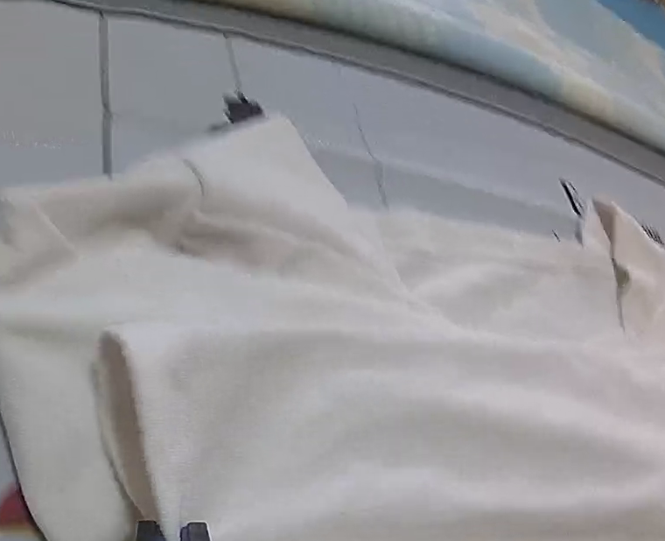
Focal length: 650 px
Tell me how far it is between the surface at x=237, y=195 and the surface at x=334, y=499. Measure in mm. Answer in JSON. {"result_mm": 106}
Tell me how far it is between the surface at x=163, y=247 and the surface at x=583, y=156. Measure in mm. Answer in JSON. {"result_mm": 383}
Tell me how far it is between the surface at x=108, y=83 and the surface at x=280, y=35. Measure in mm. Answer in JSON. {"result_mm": 124}
